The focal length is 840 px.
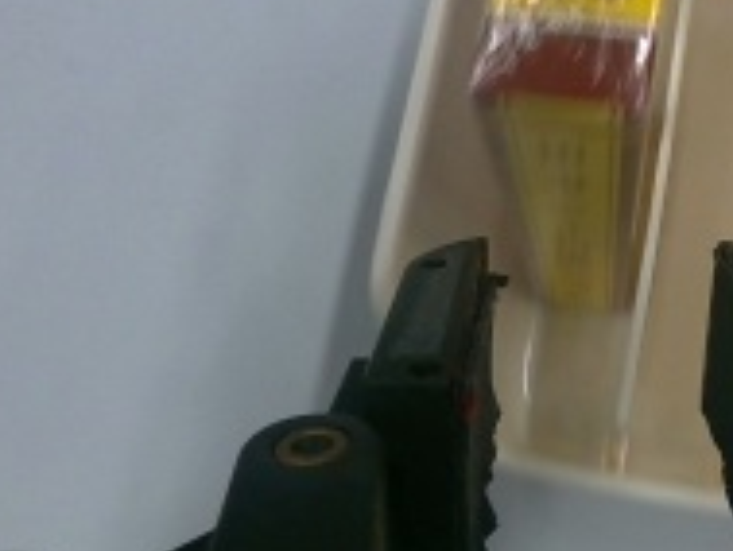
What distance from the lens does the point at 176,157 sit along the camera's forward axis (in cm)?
27.4

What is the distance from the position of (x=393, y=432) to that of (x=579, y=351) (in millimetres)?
148

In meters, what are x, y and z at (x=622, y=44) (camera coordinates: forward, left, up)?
(0.114, -0.036, 0.032)

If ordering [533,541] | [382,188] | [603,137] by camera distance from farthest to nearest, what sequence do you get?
[382,188], [533,541], [603,137]

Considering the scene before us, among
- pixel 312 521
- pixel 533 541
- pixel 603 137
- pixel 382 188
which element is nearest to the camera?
pixel 312 521

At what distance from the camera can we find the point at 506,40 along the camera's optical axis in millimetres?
119

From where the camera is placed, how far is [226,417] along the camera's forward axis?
0.808 feet

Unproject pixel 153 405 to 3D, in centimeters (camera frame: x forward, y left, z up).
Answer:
(25.4, 5.9, -3.7)

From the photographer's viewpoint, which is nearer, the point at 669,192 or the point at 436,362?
the point at 436,362

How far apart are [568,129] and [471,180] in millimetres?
47

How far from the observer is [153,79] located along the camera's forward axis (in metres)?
0.284

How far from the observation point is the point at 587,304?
208mm

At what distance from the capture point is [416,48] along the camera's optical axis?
0.258 m

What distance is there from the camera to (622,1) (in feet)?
0.376

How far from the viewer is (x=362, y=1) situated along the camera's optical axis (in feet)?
0.879

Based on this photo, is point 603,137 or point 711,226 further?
point 711,226

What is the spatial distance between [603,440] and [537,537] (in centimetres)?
3.0

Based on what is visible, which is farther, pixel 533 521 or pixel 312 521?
pixel 533 521

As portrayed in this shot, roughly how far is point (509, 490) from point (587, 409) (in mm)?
29

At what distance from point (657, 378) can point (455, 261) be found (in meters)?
0.125

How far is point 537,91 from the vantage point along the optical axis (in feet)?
0.381

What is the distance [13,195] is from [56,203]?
0.016 meters

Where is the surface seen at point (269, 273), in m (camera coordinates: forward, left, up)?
(0.254, 0.027, 0.001)
